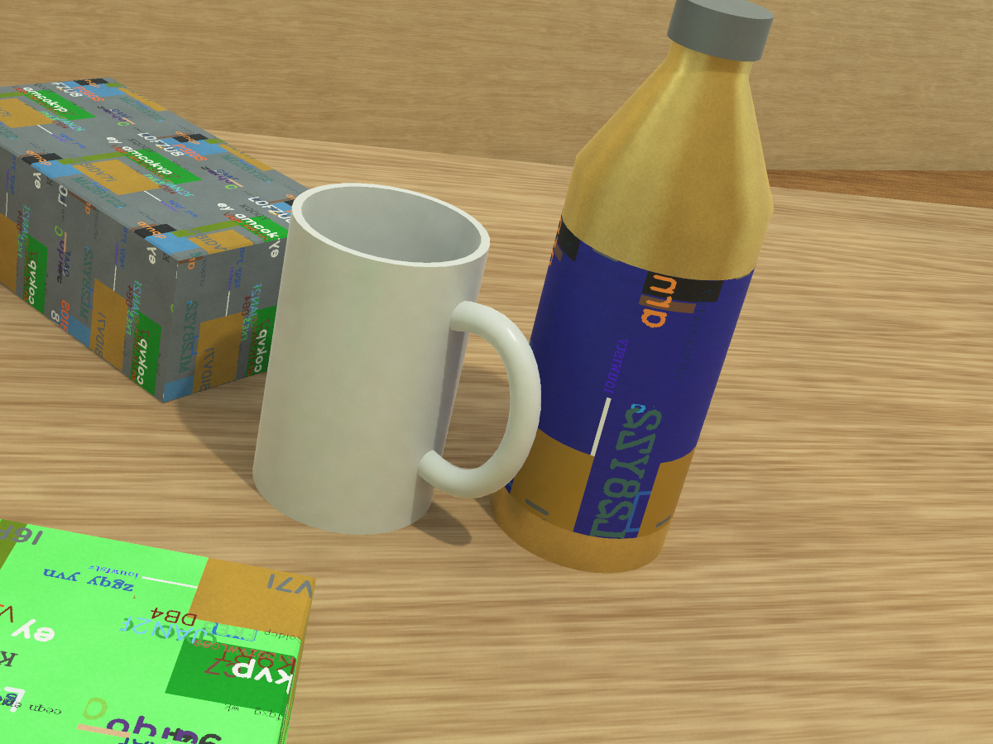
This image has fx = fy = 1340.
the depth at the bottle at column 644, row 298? Around 41.8cm.
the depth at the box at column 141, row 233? Around 48.8cm.
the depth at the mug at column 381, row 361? Around 42.5cm.
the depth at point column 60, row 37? Around 264.8cm.
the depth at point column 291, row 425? Around 44.4cm.
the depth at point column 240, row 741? Around 26.7cm.
